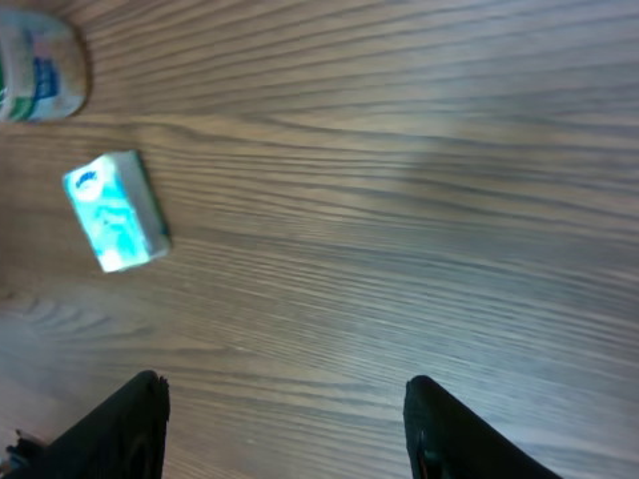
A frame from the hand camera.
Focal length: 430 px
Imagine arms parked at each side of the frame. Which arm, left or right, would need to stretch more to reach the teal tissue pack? Right.
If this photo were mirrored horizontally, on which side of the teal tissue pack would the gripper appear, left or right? Left.
